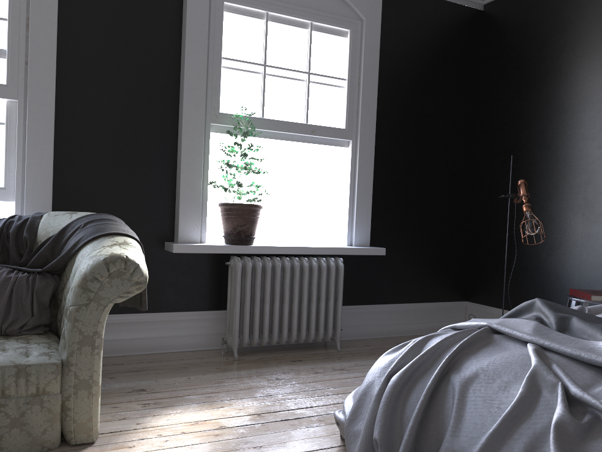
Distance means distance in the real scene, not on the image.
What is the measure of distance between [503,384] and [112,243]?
6.65ft

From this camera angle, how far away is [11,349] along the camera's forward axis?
2.70 m

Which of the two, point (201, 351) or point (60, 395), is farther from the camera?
point (201, 351)

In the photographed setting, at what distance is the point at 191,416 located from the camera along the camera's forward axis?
10.1ft

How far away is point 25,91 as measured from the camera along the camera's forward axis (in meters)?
3.87

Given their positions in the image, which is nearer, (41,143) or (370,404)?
(370,404)

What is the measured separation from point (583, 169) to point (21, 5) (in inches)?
183

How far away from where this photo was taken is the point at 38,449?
2529 millimetres

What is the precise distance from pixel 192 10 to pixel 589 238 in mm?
3816

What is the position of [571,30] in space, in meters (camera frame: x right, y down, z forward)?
(2.42, -1.75, 4.92)

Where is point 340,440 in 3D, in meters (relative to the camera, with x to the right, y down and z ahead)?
(0.21, 1.13, 2.84)

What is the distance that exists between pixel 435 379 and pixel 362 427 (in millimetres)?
406

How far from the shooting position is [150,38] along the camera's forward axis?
171 inches

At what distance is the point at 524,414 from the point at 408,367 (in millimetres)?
567

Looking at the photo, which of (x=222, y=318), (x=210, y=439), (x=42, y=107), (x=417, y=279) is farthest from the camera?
(x=417, y=279)

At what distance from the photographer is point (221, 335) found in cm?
466

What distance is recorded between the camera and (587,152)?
472 centimetres

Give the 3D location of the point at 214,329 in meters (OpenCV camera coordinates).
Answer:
(-0.75, 0.89, 4.64)

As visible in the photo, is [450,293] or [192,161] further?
[450,293]

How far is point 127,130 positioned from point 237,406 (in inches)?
91.5

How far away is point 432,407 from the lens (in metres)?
2.21

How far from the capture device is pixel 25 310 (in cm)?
298

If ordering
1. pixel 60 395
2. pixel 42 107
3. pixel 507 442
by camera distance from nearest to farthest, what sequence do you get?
pixel 507 442 < pixel 60 395 < pixel 42 107
